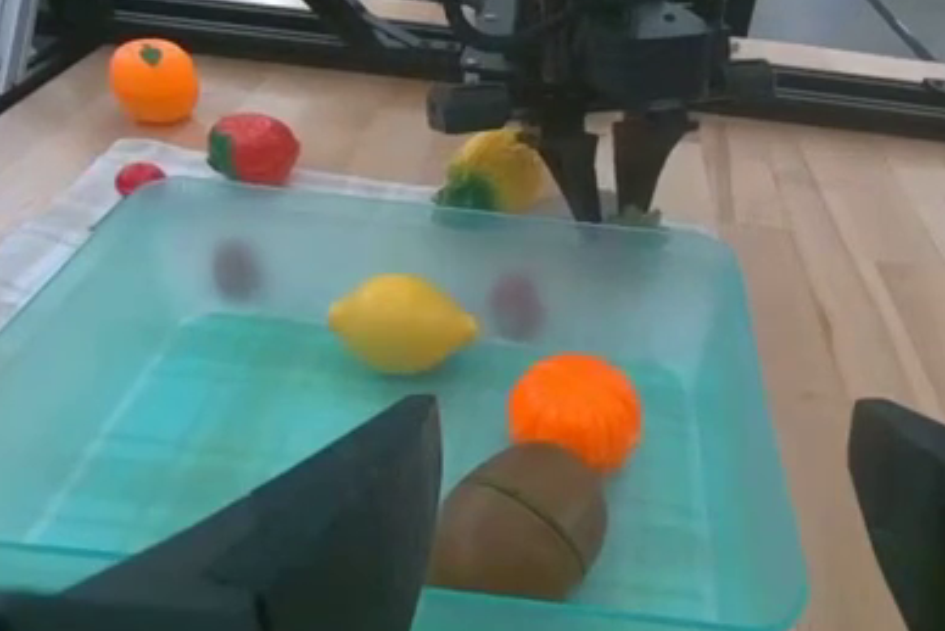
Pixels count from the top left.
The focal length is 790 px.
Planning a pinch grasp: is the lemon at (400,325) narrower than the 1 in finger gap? No
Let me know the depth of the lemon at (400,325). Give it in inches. 12.9 in
